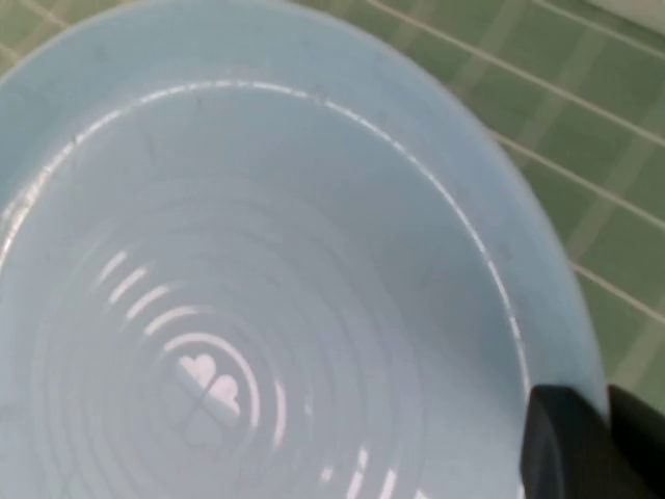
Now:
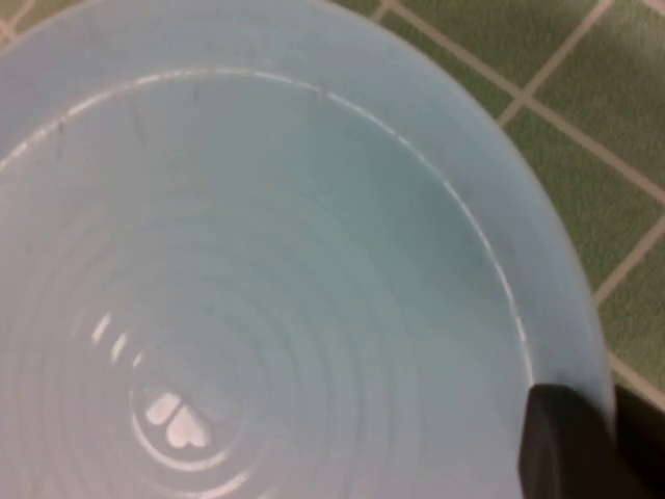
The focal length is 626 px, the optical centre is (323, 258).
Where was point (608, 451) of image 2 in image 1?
on the gripper
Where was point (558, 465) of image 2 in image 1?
on the gripper
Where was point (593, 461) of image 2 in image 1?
on the gripper
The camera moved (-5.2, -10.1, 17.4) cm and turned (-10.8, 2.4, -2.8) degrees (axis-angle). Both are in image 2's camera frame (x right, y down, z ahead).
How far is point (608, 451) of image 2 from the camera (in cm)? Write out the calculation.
Match in image 1: it moves with the camera, so can't triangulate
Depth by eye: about 8.8 cm
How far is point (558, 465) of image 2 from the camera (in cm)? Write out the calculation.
Match in image 1: it moves with the camera, so can't triangulate
Depth by eye: about 8.5 cm
